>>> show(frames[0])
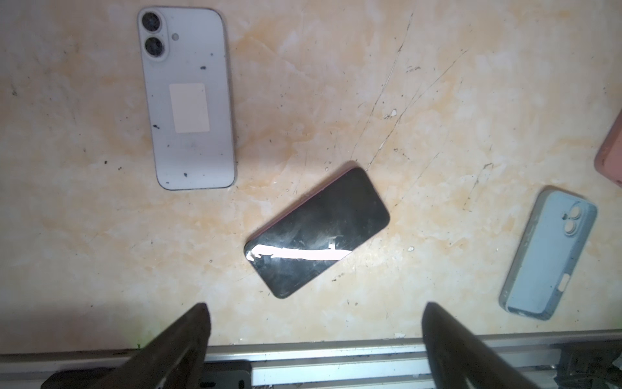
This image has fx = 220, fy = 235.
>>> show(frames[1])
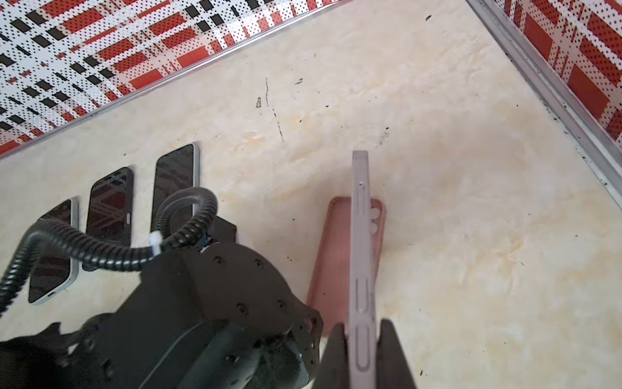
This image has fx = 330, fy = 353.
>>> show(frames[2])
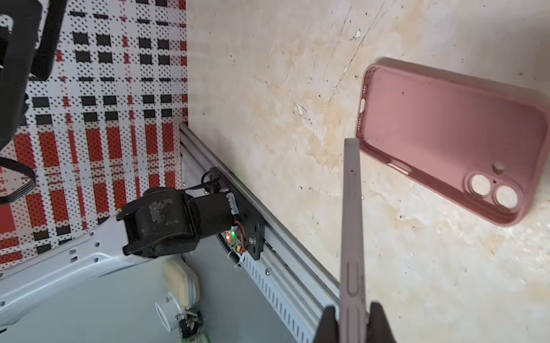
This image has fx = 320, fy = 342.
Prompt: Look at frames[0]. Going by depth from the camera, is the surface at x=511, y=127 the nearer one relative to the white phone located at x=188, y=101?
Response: nope

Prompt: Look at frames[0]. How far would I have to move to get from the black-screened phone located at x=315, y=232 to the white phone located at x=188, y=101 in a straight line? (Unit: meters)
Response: That's roughly 0.165 m.

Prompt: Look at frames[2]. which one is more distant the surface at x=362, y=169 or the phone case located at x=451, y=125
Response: The surface at x=362, y=169 lies farther out.

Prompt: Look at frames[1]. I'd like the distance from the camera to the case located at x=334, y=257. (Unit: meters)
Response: Close to 0.395 m.

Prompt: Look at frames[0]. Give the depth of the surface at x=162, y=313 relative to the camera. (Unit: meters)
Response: Its depth is about 0.226 m.

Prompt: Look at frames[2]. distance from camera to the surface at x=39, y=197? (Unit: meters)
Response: I'd say 0.741 m.

